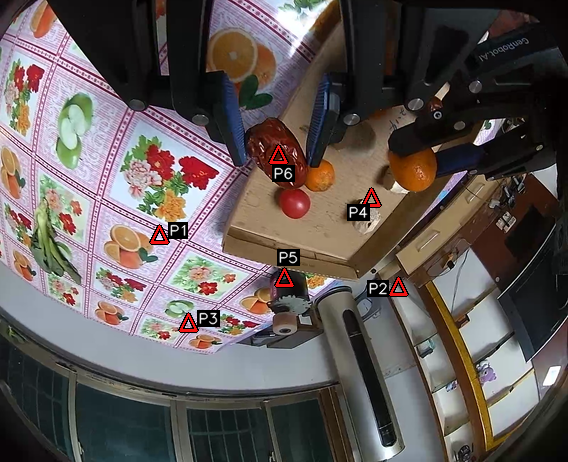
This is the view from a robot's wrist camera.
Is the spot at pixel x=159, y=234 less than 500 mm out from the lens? Yep
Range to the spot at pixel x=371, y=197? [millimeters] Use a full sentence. The z-distance from the camera to the spot at pixel x=371, y=197 is 250 mm.
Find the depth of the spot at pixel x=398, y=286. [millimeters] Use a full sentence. In camera coordinates, the spot at pixel x=398, y=286 has a depth of 1811 mm.
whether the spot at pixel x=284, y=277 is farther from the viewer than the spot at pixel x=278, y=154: Yep
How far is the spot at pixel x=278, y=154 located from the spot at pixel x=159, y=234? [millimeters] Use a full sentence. The vector from the spot at pixel x=278, y=154 to the spot at pixel x=159, y=234 has a length of 206 mm.
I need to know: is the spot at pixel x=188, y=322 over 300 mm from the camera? Yep
